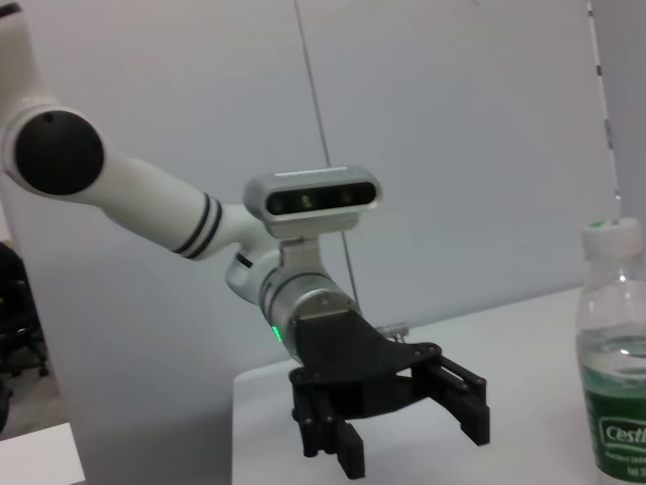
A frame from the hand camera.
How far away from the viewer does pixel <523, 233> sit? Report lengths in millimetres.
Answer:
922 mm
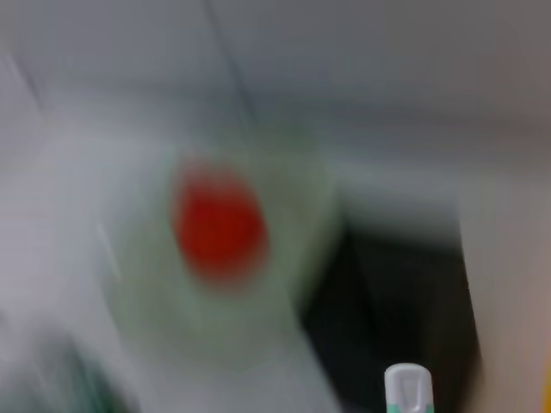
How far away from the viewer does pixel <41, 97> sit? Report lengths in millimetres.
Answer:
838 mm
